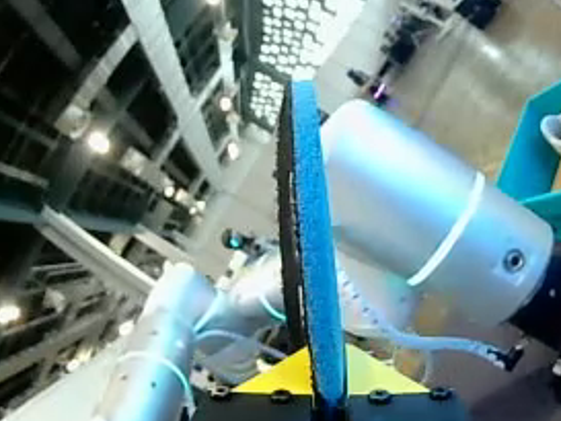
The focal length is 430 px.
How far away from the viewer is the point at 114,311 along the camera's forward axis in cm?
757.0

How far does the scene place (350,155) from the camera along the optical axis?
27.7 cm

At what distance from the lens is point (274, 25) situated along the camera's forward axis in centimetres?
739.5

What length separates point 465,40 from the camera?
214.93 inches

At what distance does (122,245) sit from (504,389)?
7952 millimetres

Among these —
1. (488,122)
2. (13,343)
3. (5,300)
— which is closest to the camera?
(488,122)

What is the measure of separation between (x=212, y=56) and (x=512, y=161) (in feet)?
24.841

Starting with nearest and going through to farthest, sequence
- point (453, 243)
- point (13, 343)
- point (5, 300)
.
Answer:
point (453, 243) → point (5, 300) → point (13, 343)

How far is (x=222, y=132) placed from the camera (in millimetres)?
7822

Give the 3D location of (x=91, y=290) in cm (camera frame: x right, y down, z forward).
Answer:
(-356.8, 151.2, 750.1)

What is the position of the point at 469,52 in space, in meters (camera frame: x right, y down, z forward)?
(2.434, -2.067, 4.991)

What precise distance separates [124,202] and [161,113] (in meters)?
1.796

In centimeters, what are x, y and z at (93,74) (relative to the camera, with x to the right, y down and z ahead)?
(-284.5, -196.7, 583.7)

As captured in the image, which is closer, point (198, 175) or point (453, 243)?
point (453, 243)

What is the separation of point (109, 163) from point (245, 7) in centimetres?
376.5

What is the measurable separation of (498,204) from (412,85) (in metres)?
6.778

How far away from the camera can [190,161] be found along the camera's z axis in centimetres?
792.0

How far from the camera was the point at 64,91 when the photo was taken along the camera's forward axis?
5.788m

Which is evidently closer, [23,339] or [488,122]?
[488,122]

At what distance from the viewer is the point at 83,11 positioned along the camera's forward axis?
17.210ft

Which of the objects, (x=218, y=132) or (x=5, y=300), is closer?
(x=5, y=300)

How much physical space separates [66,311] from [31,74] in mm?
4461

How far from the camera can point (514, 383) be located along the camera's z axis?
0.623 meters
